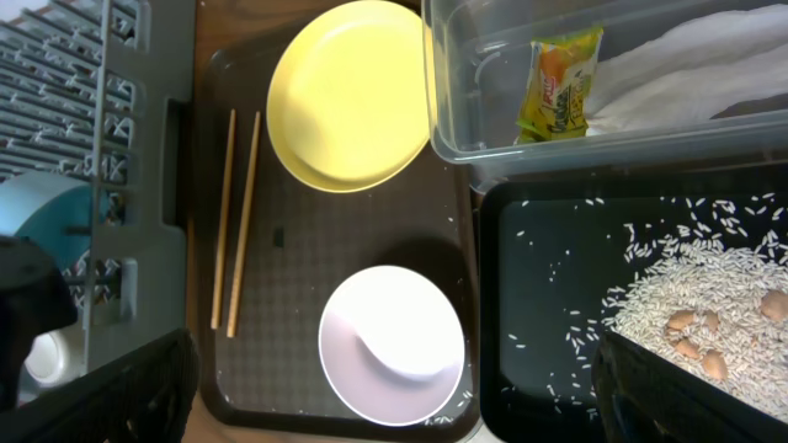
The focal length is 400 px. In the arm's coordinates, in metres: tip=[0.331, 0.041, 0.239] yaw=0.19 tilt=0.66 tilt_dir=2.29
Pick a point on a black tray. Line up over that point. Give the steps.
Black tray: at (526, 300)
Where the gripper would land: (504, 300)
Error right in the picture: about 0.016 m
Error up in the picture: about 0.000 m
Picture right, in the arm's axes = (cos(yaw), sin(yaw)) = (cos(0.19), sin(0.19)) = (0.982, 0.189)
Picture up, in the arm's axes = (-sin(yaw), cos(yaw)) = (-0.189, 0.982)
Move = error right * picture right + error up * picture up = 0.016 * (0.982, 0.189) + 0.000 * (-0.189, 0.982) = (0.016, 0.003) m
New position = tip + move = (0.331, 0.041) + (0.016, 0.003) = (0.347, 0.044) m
Length of the move = sqrt(0.016^2 + 0.003^2) = 0.016 m
Lined up to begin with (within 0.02 m)? 0.016 < 0.02, so yes
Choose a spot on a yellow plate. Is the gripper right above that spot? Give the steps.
Yellow plate: at (346, 111)
Where the gripper would land: (504, 300)
Error right in the picture: about -0.143 m
Error up in the picture: about 0.178 m
Picture right, in the arm's axes = (cos(yaw), sin(yaw)) = (cos(0.19), sin(0.19)) = (0.982, 0.189)
Picture up, in the arm's axes = (-sin(yaw), cos(yaw)) = (-0.189, 0.982)
Move = error right * picture right + error up * picture up = -0.143 * (0.982, 0.189) + 0.178 * (-0.189, 0.982) = (-0.174, 0.148) m
New position = tip + move = (0.331, 0.041) + (-0.174, 0.148) = (0.157, 0.189) m
Length of the move = sqrt((-0.174)^2 + 0.148^2) = 0.228 m
Lined up (within 0.02 m)? 0.228 >= 0.02, so no
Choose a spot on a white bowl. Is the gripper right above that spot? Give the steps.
White bowl: at (392, 343)
Where the gripper would land: (504, 300)
Error right in the picture: about -0.096 m
Error up in the picture: about -0.041 m
Picture right, in the arm's axes = (cos(yaw), sin(yaw)) = (cos(0.19), sin(0.19)) = (0.982, 0.189)
Picture up, in the arm's axes = (-sin(yaw), cos(yaw)) = (-0.189, 0.982)
Move = error right * picture right + error up * picture up = -0.096 * (0.982, 0.189) + (-0.041) * (-0.189, 0.982) = (-0.087, -0.058) m
New position = tip + move = (0.331, 0.041) + (-0.087, -0.058) = (0.244, -0.017) m
Length of the move = sqrt((-0.087)^2 + (-0.058)^2) = 0.105 m
Lined up (within 0.02 m)? 0.105 >= 0.02, so no
